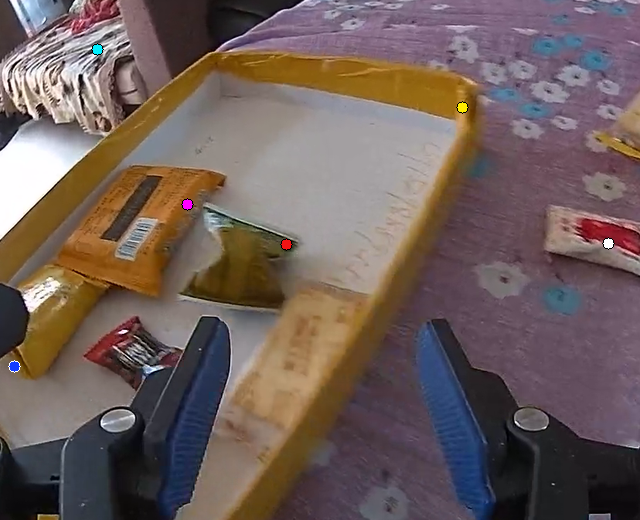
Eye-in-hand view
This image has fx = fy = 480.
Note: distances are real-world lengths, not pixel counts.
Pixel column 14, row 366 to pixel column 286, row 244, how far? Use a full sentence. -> Measured point to point, pixel column 14, row 366 and pixel column 286, row 244 are 18 centimeters apart.
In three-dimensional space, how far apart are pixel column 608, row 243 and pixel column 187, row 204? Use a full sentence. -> Pixel column 608, row 243 and pixel column 187, row 204 are 24 centimeters apart.
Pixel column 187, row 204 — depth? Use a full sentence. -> Measured from the camera, pixel column 187, row 204 is 28 centimeters away.
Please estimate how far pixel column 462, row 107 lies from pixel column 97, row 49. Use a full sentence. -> The estimated distance from pixel column 97, row 49 to pixel column 462, row 107 is 190 centimeters.
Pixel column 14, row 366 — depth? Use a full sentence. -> Pixel column 14, row 366 is at a depth of 24 centimeters.
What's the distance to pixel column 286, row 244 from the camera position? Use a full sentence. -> Measured from the camera, pixel column 286, row 244 is 25 centimeters away.
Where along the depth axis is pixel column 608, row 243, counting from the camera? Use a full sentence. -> In camera coordinates, pixel column 608, row 243 has a depth of 21 centimeters.
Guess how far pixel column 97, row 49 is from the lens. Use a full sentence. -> In this image, the depth of pixel column 97, row 49 is roughly 167 centimeters.
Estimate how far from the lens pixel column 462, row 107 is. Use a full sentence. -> Measured from the camera, pixel column 462, row 107 is 25 centimeters away.
